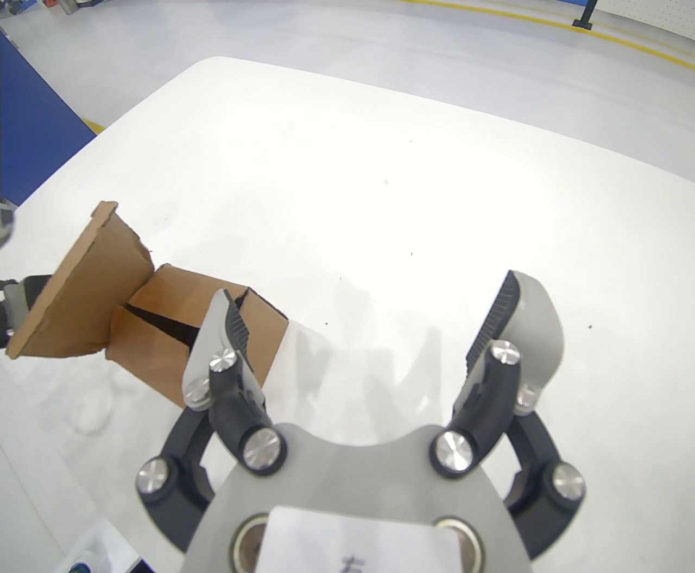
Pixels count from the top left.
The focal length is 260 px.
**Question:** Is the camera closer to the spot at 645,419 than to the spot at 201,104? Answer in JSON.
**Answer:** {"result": true}

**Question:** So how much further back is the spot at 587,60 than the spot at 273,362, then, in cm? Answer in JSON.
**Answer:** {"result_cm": 141.4}

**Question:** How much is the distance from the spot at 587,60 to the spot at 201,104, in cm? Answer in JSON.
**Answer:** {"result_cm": 249.0}

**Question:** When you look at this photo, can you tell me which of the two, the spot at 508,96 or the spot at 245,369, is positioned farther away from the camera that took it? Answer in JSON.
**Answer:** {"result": "spot at 508,96"}

